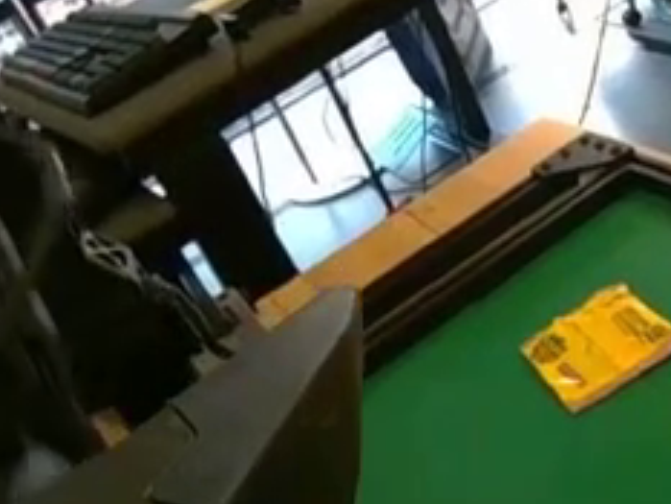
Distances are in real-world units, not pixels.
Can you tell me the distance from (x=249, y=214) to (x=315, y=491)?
0.913 m

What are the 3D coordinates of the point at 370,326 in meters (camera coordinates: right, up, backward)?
(0.027, -0.053, -0.684)

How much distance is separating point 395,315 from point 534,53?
2.893 m

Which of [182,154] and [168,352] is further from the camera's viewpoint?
[182,154]

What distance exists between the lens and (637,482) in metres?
0.468

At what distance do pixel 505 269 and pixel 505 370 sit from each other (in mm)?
101

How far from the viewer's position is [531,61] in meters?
3.305

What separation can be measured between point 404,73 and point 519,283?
9.397 feet

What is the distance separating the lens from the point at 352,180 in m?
3.019

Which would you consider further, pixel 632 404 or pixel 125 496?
pixel 632 404

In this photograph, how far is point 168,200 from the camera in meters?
0.950

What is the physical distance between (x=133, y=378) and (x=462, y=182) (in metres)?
0.345

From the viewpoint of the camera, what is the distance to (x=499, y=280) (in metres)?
0.665

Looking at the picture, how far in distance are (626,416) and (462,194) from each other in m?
0.316

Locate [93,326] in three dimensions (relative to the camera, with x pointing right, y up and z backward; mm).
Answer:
(-134, -41, -553)

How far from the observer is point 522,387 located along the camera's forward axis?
0.568 meters

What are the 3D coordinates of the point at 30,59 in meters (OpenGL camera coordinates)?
(-0.377, 0.243, -1.199)

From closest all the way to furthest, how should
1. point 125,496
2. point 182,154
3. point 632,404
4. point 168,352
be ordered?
point 125,496, point 632,404, point 168,352, point 182,154

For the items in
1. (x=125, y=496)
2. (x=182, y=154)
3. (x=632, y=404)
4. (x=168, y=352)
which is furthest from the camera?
(x=182, y=154)

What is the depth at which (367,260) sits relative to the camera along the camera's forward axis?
76.6cm

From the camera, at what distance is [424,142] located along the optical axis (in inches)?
117.42

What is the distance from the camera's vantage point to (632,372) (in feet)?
1.725
